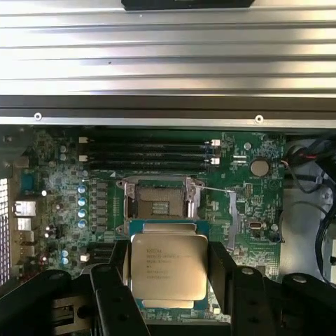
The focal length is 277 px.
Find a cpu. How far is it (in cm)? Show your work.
Pixel: (169, 265)
Edges: (165, 307), (166, 223)
Apparent span = √((166 − 165)² + (307 − 223)²) = 84 px
Actual span ≈ 4.1 cm
Depth = focal length × actual span ÷ apparent span = 277 × 4.1 ÷ 84 = 13.5 cm
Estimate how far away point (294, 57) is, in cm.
16.8
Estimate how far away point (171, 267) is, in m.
0.133
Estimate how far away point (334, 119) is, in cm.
16.8
